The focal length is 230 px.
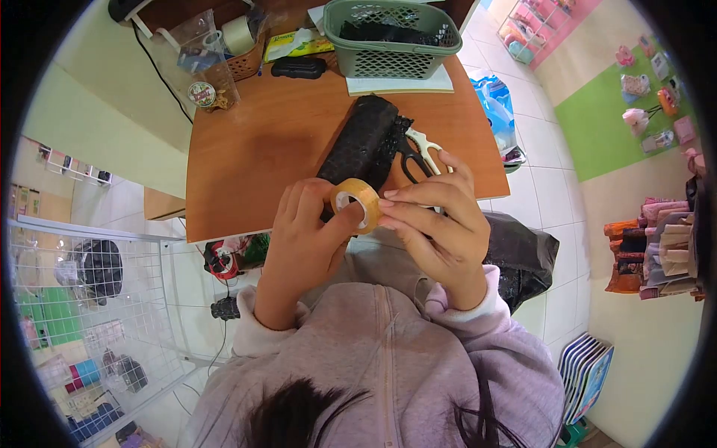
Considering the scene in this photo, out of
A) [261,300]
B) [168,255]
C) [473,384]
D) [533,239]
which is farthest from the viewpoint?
[168,255]

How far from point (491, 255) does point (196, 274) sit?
1433 millimetres

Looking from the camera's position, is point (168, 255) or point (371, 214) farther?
point (168, 255)

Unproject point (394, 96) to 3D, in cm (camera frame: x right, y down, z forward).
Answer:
(6.2, -24.4, 36.1)

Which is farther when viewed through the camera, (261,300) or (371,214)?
(261,300)

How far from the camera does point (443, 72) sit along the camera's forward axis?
1.188ft

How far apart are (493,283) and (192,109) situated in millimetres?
639

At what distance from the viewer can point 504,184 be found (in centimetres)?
35.7

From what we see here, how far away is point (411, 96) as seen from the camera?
363 mm

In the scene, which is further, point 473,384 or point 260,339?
point 260,339

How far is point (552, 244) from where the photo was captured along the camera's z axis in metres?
0.969

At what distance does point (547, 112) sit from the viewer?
116.7 cm

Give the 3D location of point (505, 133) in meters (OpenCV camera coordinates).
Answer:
(0.325, -0.220, 0.406)

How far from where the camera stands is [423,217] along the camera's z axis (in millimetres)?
161

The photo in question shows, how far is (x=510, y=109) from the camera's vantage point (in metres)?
0.389

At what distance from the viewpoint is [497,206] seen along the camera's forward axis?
1.096m

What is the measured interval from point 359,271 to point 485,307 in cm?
30.4

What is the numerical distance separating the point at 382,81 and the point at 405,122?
108 millimetres

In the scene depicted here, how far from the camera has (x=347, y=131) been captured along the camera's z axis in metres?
0.308

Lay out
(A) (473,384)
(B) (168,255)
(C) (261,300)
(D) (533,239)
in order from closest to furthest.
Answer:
(A) (473,384), (C) (261,300), (D) (533,239), (B) (168,255)

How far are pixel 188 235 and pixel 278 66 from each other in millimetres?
363

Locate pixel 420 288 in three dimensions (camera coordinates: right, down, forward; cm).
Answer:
(12.0, 11.2, 43.8)

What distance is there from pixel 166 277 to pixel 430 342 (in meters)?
1.424
